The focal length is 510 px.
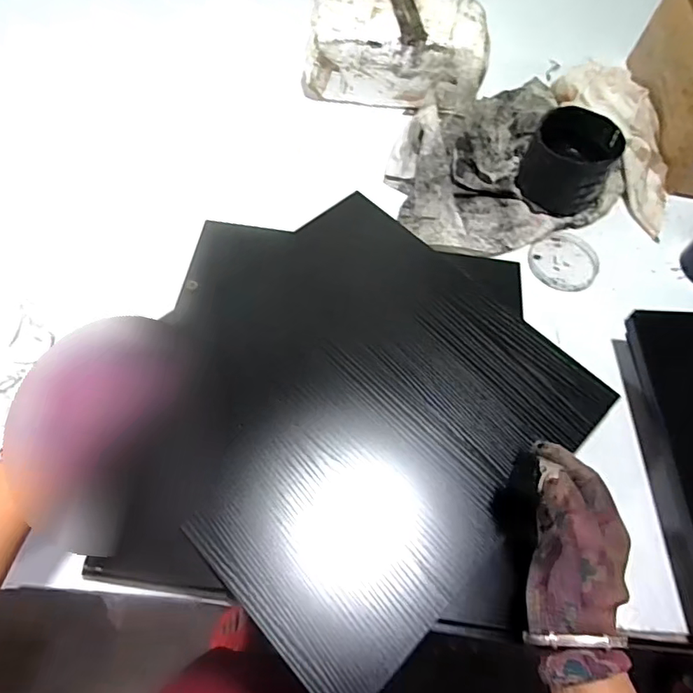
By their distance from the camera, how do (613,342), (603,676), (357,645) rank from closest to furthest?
(603,676)
(357,645)
(613,342)

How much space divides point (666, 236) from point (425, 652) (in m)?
1.13

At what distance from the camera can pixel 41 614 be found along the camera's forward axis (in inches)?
48.88

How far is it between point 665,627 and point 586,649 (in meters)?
0.17

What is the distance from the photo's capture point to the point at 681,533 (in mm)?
435

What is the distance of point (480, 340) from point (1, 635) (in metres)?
1.34

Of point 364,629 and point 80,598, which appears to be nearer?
point 364,629

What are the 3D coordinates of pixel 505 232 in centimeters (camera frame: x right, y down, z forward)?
(20.4, -14.7, 65.2)

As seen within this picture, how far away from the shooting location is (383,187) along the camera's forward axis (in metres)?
0.68

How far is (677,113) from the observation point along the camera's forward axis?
0.72 meters

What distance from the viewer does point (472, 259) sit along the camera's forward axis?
1.939ft

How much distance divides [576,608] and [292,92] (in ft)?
2.44

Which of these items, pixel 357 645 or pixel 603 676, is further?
pixel 357 645

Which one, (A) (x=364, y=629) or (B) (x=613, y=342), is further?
(B) (x=613, y=342)

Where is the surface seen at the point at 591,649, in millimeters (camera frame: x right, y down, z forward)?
(154, 190, 320)

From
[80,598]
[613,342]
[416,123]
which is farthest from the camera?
[80,598]

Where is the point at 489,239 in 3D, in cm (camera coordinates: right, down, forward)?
(18.2, -13.6, 64.6)

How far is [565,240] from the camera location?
65.1cm

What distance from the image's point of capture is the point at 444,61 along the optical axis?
2.288ft

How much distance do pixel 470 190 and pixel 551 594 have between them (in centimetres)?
50.4

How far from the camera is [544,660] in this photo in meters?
0.34

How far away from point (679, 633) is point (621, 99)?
2.222ft

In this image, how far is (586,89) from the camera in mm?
731
